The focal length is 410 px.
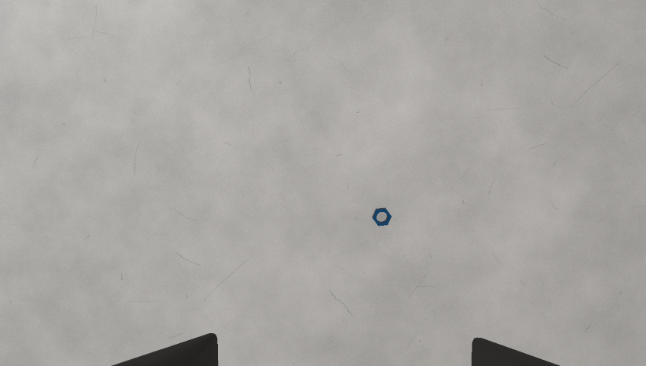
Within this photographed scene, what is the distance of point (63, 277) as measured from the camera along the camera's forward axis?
25.4 cm

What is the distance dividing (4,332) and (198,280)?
12.8 centimetres

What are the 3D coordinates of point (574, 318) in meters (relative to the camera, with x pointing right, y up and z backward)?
(0.149, -0.080, -0.243)

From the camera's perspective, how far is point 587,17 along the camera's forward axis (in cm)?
23.3

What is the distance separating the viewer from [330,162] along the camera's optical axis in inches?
9.59

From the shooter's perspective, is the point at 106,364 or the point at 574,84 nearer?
the point at 574,84

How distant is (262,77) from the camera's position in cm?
24.2

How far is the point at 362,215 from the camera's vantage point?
245 mm

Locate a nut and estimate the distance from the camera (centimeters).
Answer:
(384,222), 24.0 centimeters

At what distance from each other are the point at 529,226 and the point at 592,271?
4.5 cm

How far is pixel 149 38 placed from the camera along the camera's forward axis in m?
0.244

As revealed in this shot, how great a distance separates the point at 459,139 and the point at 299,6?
121 mm

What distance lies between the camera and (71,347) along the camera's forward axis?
257 mm

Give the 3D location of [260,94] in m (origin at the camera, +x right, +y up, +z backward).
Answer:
(-0.037, 0.052, -0.243)

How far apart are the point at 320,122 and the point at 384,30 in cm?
6.4

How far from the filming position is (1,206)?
0.830ft
